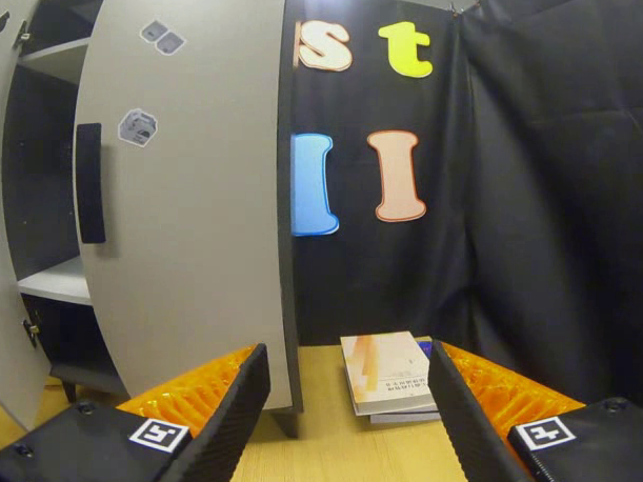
the spot at pixel column 398, row 403 depth ... 54 cm
deeper object, the spot at pixel column 520, row 302 vs the spot at pixel column 582, row 241 ... The spot at pixel column 520, row 302
Euclidean distance the spot at pixel column 373, row 203 to the spot at pixel column 278, row 356 ... 62 cm
the spot at pixel column 278, row 356 depth estimate ... 43 cm
estimated depth of the spot at pixel column 481, row 195 ... 93 cm
